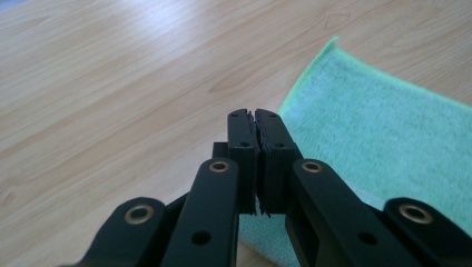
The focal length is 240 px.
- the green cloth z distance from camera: 0.172 meters
